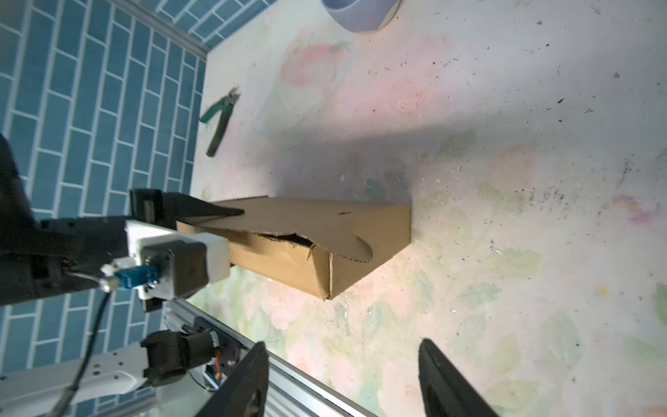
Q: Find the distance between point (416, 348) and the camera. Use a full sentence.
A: The estimated depth of point (416, 348) from the camera is 0.290 m.
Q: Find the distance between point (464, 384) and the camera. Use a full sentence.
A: The estimated depth of point (464, 384) from the camera is 0.070 m.
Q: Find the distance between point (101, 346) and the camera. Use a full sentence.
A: The estimated depth of point (101, 346) from the camera is 0.619 m.
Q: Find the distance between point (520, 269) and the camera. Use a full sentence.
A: The estimated depth of point (520, 269) from the camera is 0.240 m.
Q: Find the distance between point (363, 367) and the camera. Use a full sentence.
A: The estimated depth of point (363, 367) from the camera is 0.326 m.
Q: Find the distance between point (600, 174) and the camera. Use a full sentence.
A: The estimated depth of point (600, 174) from the camera is 0.214 m.
